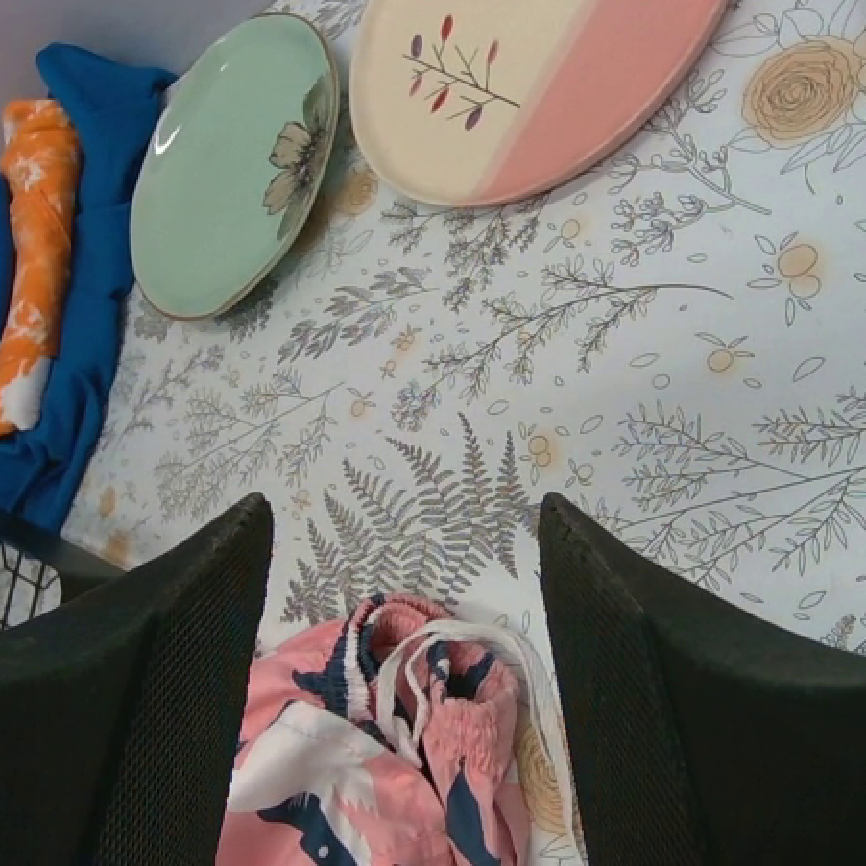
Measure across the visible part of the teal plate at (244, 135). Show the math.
True span ≈ 19.6 cm
Edge pixels: (179, 318), (289, 15)
Span in the image = √((289 − 179)² + (318 − 15)²) = 322 px
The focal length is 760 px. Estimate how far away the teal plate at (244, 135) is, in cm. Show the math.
Distance = focal length × true span / span in the image = 760 × 19.6 / 322 = 46.3 cm
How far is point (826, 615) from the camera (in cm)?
23.4
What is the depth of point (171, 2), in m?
0.53
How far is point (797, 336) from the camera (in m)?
0.26
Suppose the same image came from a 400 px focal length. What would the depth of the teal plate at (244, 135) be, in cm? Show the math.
Distance = focal length × true span / span in the image = 400 × 19.6 / 322 = 24.3 cm
